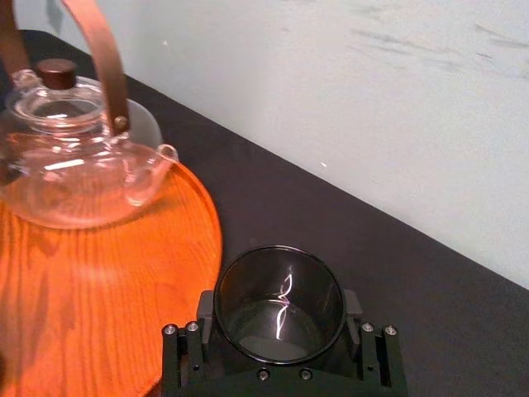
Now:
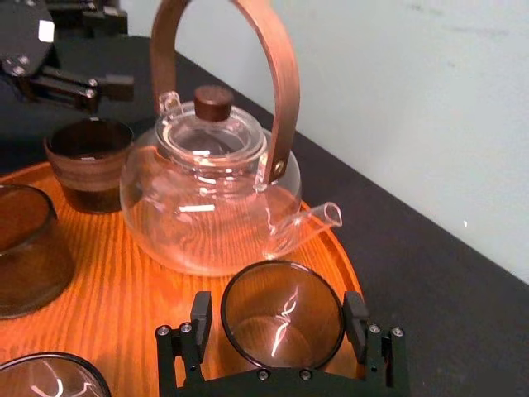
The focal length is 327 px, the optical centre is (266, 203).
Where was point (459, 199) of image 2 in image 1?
[315, 144]
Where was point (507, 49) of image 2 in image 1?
[317, 13]
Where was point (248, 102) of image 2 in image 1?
[138, 84]
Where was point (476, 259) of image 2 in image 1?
[331, 190]
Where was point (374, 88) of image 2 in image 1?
[236, 57]
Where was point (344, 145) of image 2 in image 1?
[225, 113]
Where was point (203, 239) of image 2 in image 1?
[73, 194]
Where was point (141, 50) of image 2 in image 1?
[24, 41]
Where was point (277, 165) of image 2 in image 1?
[117, 119]
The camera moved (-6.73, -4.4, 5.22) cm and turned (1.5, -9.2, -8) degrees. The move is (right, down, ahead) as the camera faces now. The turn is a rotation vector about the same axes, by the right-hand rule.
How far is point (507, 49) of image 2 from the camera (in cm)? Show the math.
In image 1: (317, 13)
Lens distortion: small
Without the rotation = (317, 13) rotated by (-1.5, 9.2, 8) degrees = (398, 29)
Disparity in x = 398 - 507 = -109 px
Pixels from centre = 398 - 266 = 132 px
Depth = (focal length * move right - pixels from centre * move ahead) / disparity = (327 * (-6.73) - 132 * 5.22) / (-109) = (-2200.71 - 689.04) / (-109) = -2889.75 / (-109) = 26.5 cm
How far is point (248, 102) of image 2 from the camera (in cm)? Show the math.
In image 1: (138, 84)
Lens distortion: small
Without the rotation = (138, 84) rotated by (-1.5, 9.2, 8) degrees = (212, 86)
Disparity in x = 212 - 248 = -36 px
Pixels from centre = 212 - 266 = -54 px
Depth = (focal length * move right - pixels from centre * move ahead) / disparity = (327 * (-6.73) - (-54) * 5.22) / (-36) = (-2200.71 - (-281.88)) / (-36) = -1918.83 / (-36) = 53.3 cm
